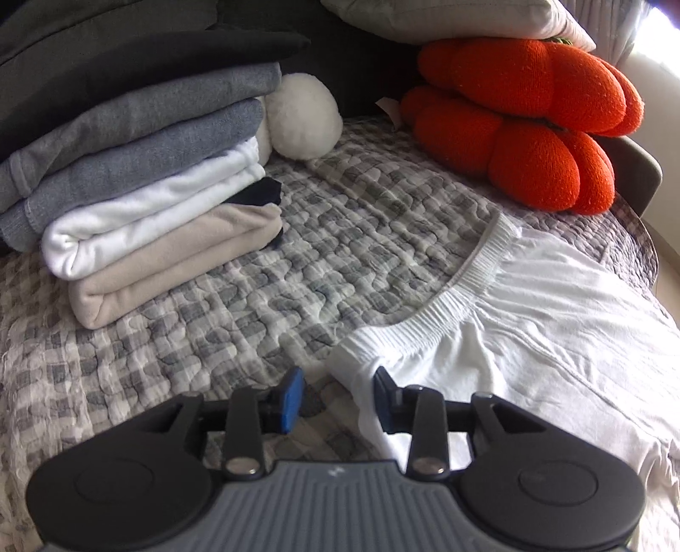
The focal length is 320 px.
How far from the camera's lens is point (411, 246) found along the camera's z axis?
270mm

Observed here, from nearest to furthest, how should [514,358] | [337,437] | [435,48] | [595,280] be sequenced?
[337,437], [514,358], [595,280], [435,48]

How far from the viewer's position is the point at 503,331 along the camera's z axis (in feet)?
0.653

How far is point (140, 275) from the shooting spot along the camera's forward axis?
0.644 ft

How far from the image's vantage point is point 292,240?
0.271 meters

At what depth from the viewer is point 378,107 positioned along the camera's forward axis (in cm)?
45.6

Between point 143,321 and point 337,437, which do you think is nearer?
point 337,437

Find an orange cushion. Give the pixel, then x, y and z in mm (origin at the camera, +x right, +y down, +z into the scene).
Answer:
(523, 123), at (237, -220, 302)

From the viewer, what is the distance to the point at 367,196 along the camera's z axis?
0.311 m

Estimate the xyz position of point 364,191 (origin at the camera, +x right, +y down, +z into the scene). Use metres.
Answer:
(0.031, -0.111, 0.313)

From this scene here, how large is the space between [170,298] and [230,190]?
94 mm

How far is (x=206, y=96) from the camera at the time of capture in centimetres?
15.0

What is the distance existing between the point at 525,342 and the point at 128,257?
28.2cm

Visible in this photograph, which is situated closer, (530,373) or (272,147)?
(530,373)

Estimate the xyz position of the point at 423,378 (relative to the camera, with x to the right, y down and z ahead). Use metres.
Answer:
(0.053, 0.047, 0.179)

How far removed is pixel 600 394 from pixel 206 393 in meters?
0.266

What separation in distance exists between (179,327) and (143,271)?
0.048m

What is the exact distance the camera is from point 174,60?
117 millimetres
